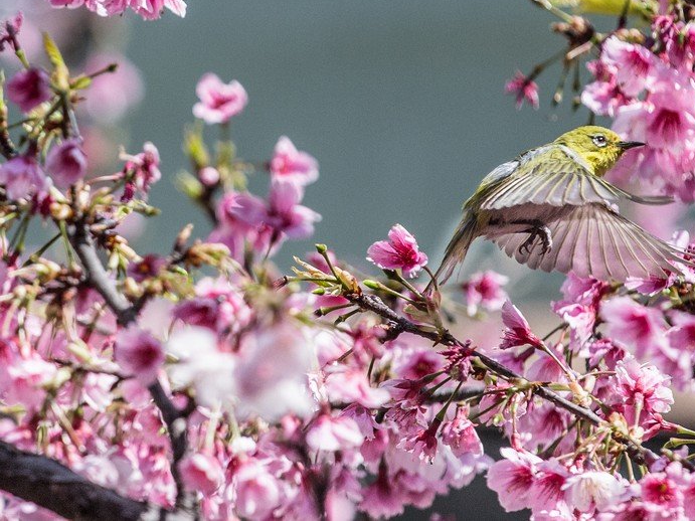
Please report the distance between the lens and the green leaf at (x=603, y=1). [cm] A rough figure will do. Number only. 75
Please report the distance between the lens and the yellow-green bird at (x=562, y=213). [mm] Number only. 700
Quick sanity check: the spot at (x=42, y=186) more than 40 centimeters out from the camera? Yes
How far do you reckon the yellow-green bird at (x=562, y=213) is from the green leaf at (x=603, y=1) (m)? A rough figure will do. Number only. 0.11
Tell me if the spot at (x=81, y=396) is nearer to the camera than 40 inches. Yes
